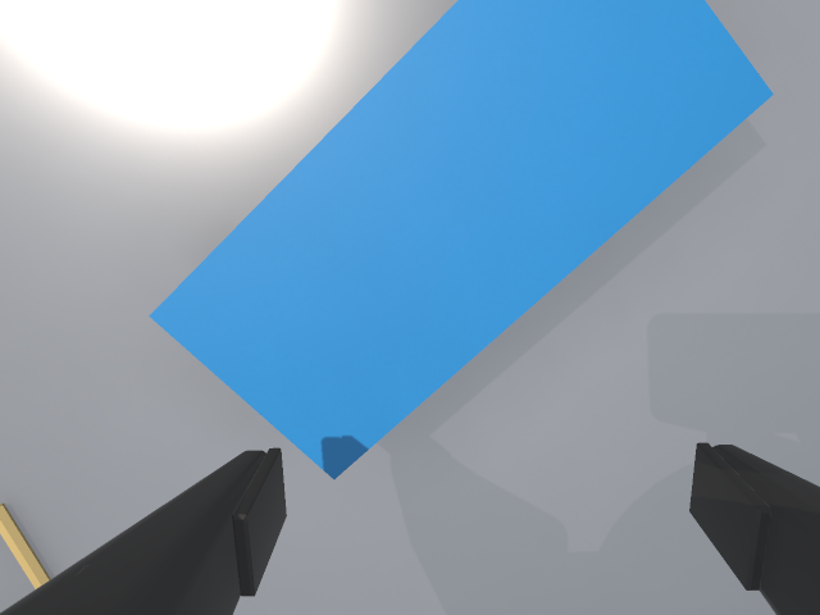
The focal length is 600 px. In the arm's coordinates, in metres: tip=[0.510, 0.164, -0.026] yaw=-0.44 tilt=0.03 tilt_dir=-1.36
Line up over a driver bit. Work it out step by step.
Driver bit: at (18, 545)
Where the gripper would land: (466, 372)
Gap right in the picture: about -0.130 m
Gap up in the picture: about -0.050 m
Picture right, in the arm's axes = (cos(yaw), sin(yaw)) = (cos(-0.44), sin(-0.44)) = (0.905, -0.426)
Picture up, in the arm's axes = (-sin(yaw), cos(yaw)) = (0.426, 0.905)
Move = gap right * picture right + gap up * picture up = -0.130 * (0.905, -0.426) + (-0.050) * (0.426, 0.905) = (-0.139, 0.010) m
Goal = tip + move = (0.510, 0.164) + (-0.139, 0.010) = (0.371, 0.174) m
Length of the move = sqrt((-0.139)^2 + 0.010^2) = 0.139 m
Lined up to begin with (within 0.02 m)? 0.139 >= 0.02, so no
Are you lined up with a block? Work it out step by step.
Block: at (454, 205)
Where the gripper would land: (466, 372)
Gap right in the picture: about -0.005 m
Gap up in the picture: about 0.048 m
Picture right, in the arm's axes = (cos(yaw), sin(yaw)) = (cos(-0.44), sin(-0.44)) = (0.905, -0.426)
Picture up, in the arm's axes = (-sin(yaw), cos(yaw)) = (0.426, 0.905)
Move = gap right * picture right + gap up * picture up = -0.005 * (0.905, -0.426) + 0.048 * (0.426, 0.905) = (0.016, 0.046) m
Goal = tip + move = (0.510, 0.164) + (0.016, 0.046) = (0.526, 0.210) m
Length of the move = sqrt(0.016^2 + 0.046^2) = 0.049 m
Lined up (within 0.02 m)? 0.049 >= 0.02, so no
